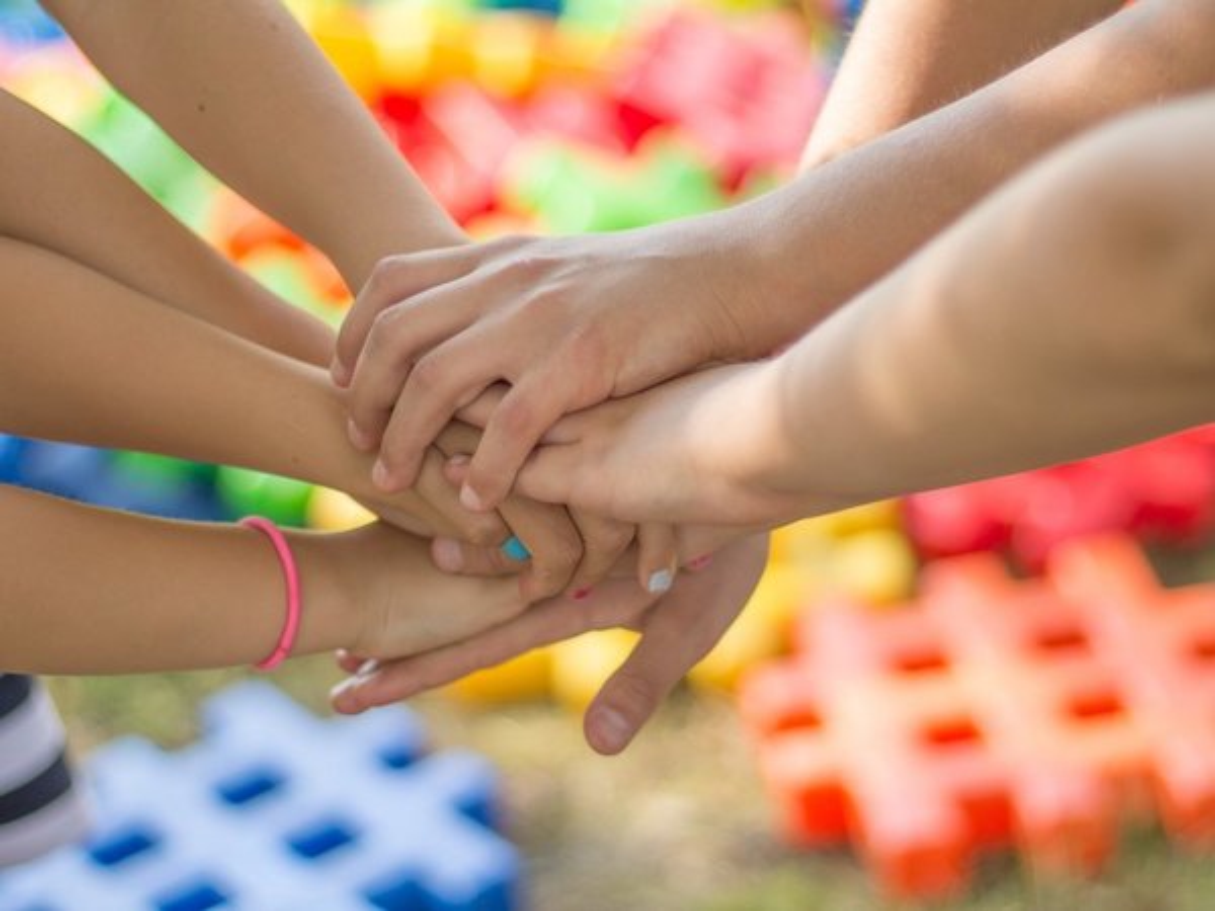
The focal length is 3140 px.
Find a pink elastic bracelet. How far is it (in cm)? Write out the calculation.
Position in the image: (292, 590)
Endpoints: (268, 519), (286, 656)
Span in the image = sqrt((286 - 268)^2 + (656 - 519)^2) = 138 px
Real span ≈ 4.8 cm
Distance from the camera = focal length * real span / span in the image = 3140 * 4.8 / 138 = 109.2 cm
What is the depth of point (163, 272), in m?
1.094
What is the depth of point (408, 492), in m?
1.094
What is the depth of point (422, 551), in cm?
111.7
